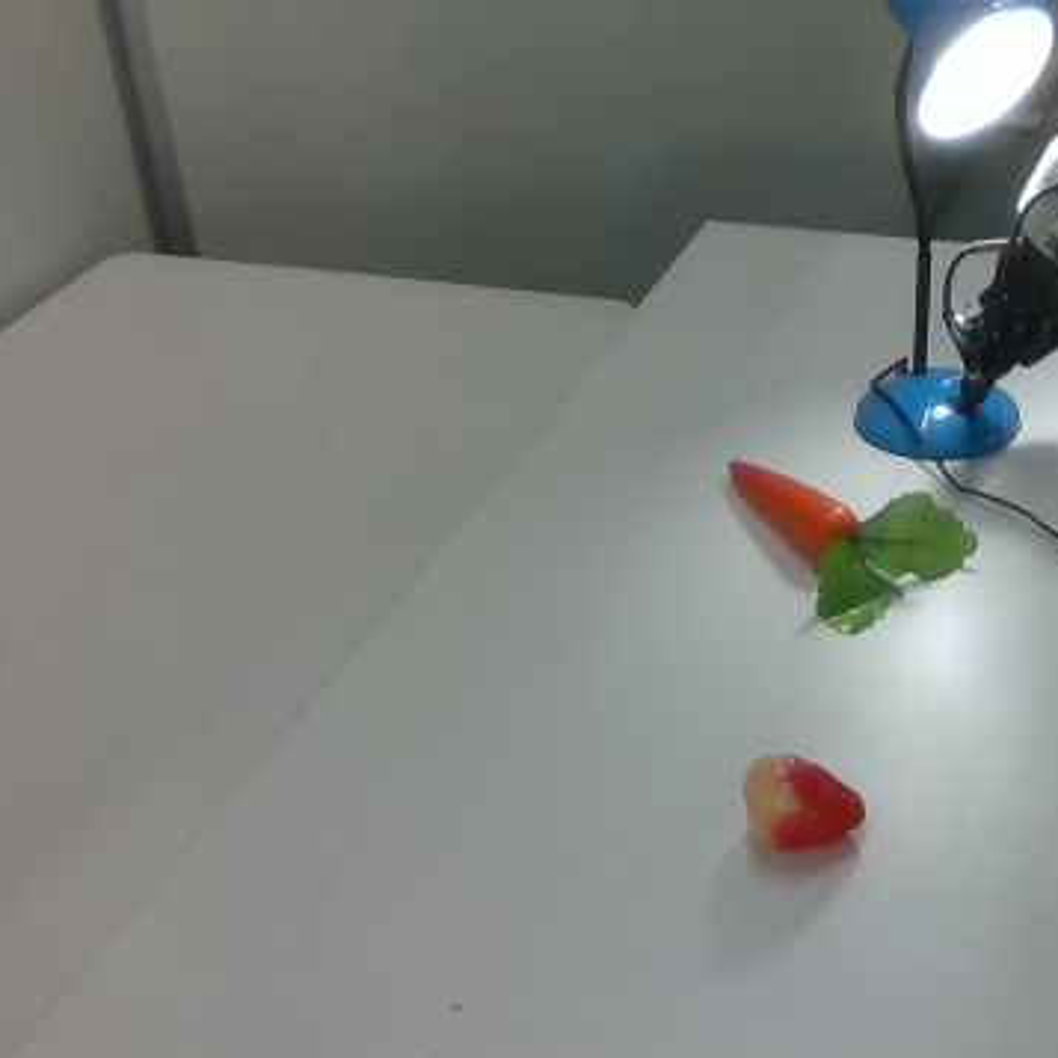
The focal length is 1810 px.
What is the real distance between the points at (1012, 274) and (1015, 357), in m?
0.100
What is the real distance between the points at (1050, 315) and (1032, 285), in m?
0.030
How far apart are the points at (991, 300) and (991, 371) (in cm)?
7.7
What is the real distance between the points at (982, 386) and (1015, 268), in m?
0.133
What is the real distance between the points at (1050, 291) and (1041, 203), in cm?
7.2
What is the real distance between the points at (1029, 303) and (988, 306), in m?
0.036
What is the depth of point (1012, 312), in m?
1.378
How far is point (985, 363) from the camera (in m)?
1.428
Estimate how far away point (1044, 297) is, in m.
1.339
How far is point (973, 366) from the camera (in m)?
1.421
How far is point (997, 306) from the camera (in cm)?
136.7
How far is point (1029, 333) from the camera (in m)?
1.405
